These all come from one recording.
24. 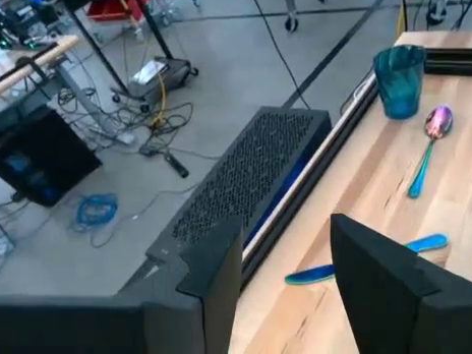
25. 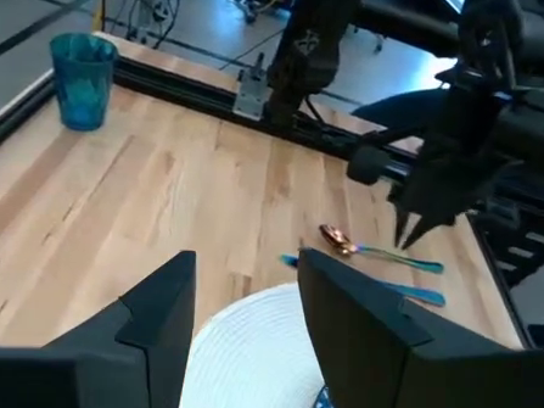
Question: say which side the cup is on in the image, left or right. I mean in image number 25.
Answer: left

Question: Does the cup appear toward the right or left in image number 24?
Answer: right

